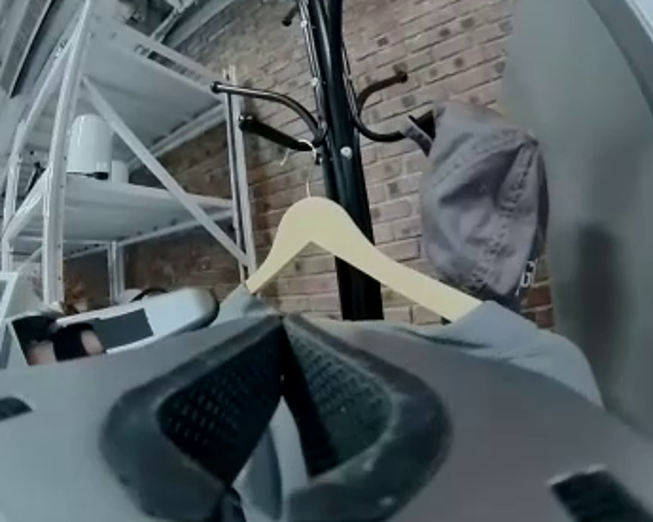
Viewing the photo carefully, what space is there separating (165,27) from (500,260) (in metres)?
1.72

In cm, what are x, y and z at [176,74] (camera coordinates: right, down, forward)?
(-48.9, -59.5, 72.1)

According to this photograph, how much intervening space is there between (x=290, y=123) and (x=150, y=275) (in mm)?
1053

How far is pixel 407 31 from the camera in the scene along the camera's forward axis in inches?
27.67

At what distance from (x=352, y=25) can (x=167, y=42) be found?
4.151 ft

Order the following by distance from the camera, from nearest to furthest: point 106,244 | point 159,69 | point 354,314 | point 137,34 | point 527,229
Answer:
point 527,229
point 354,314
point 137,34
point 159,69
point 106,244

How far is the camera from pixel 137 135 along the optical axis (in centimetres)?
104.4

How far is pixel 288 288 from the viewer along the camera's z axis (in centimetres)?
97.3

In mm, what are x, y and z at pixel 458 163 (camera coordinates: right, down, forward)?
(118, -79, 233)

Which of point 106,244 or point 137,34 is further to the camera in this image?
point 106,244

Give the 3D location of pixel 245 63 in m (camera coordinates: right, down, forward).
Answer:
(-0.334, -0.830, 0.986)

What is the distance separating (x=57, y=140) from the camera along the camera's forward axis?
1.284 ft

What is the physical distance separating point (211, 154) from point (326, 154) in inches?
37.64

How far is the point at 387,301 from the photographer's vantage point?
2.762 ft

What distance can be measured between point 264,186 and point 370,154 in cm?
40.0

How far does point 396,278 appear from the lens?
25.4 cm

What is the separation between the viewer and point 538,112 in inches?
14.19

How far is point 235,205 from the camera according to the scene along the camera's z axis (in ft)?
3.01

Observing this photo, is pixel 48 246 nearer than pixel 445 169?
No

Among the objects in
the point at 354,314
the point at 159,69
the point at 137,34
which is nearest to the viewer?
the point at 354,314

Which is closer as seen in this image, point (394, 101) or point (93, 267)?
point (394, 101)

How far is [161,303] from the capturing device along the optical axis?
16.4 cm

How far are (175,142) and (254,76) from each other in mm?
523
